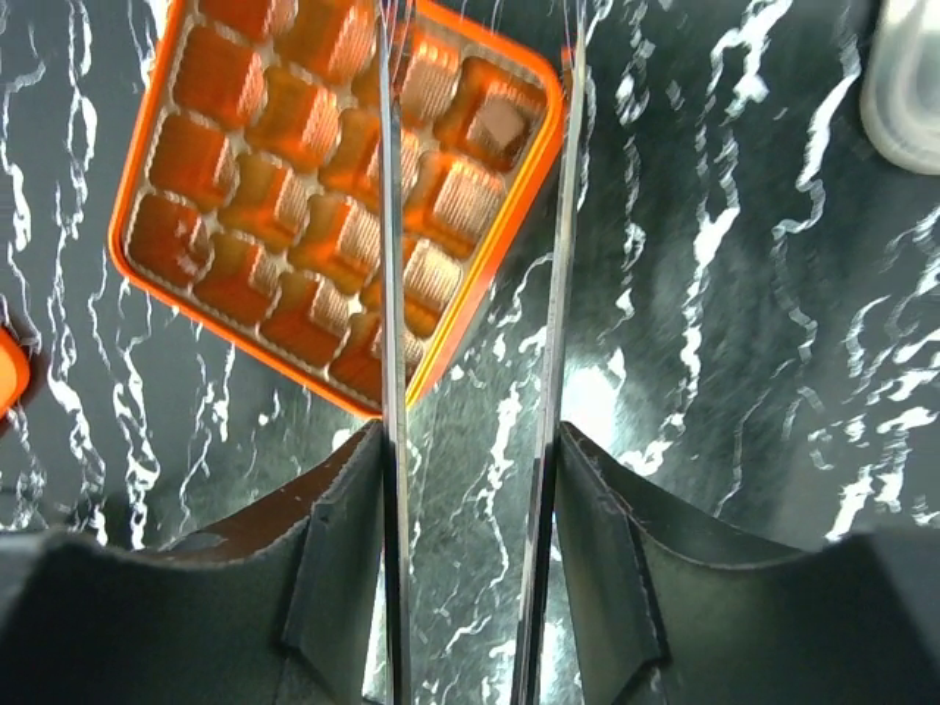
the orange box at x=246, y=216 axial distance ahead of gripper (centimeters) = 16.8
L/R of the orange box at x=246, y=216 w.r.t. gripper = left
